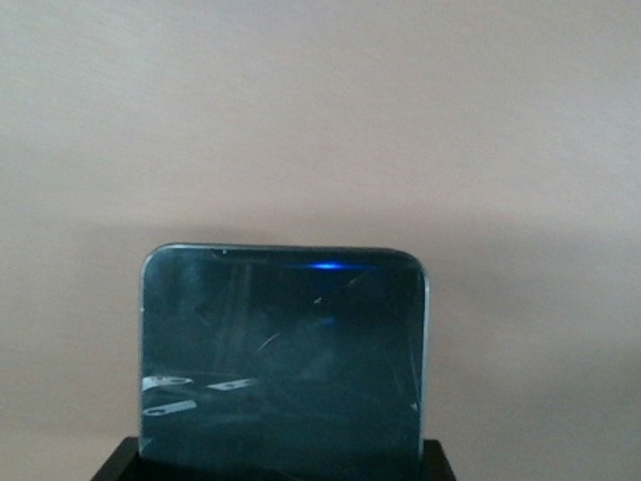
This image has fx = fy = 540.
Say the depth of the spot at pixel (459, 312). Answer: approx. 20.9 centimeters
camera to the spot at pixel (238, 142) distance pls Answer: approx. 19.9 centimeters
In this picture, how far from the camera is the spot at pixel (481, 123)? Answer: approx. 20.0 centimeters
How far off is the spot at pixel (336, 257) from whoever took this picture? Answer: approx. 14.4 centimeters
